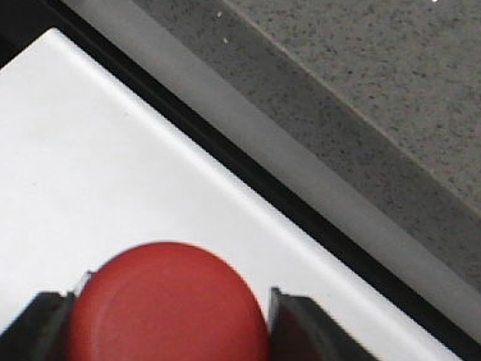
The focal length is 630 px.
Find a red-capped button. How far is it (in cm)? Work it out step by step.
Position in the image: (166, 357)
Edge pixels: (68, 352), (268, 352)
Span in the image = 268 - 68 = 200 px
Physical span: about 3.6 cm
Distance from the camera = focal length * physical span / span in the image = 630 * 3.6 / 200 = 11.3 cm
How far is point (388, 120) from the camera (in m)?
0.283
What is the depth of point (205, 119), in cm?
36.6
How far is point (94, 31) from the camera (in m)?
0.368
